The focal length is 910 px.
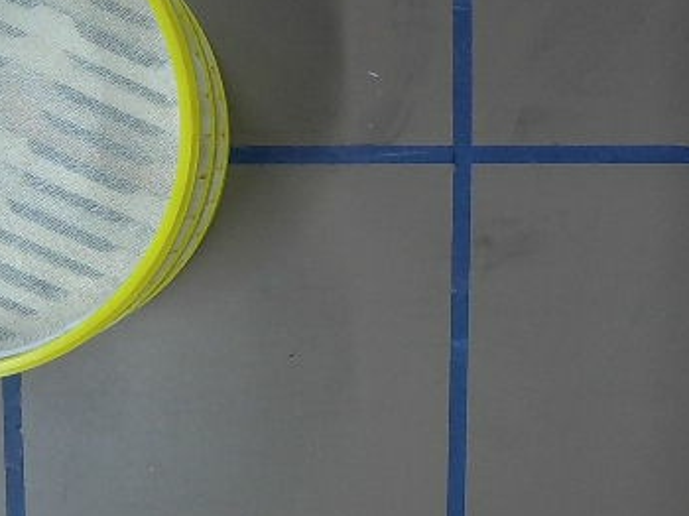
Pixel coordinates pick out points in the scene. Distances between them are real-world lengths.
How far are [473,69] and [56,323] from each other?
0.246m

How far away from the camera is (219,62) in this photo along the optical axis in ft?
1.578

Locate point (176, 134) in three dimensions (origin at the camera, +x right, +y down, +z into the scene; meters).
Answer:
(-0.073, -0.053, 0.398)

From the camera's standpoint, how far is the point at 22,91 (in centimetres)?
39.8

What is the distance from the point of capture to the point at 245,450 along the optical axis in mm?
501

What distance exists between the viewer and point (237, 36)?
0.480 metres

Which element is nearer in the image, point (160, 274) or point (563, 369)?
point (160, 274)

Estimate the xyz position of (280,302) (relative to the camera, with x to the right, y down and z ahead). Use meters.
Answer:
(-0.034, 0.024, 0.493)

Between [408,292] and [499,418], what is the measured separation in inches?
3.41

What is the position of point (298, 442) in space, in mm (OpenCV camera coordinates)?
(-25, 101, 500)

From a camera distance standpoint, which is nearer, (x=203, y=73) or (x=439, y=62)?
(x=203, y=73)

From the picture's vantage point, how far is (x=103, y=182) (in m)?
0.401

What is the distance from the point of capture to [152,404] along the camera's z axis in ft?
1.637

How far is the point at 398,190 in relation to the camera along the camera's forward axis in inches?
19.18

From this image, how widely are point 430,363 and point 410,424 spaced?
1.41 inches

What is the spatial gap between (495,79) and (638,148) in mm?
86

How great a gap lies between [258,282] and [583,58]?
0.691 ft

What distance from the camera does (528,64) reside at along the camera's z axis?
481 mm

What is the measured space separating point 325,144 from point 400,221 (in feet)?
0.188

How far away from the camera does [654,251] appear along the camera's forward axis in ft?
1.606
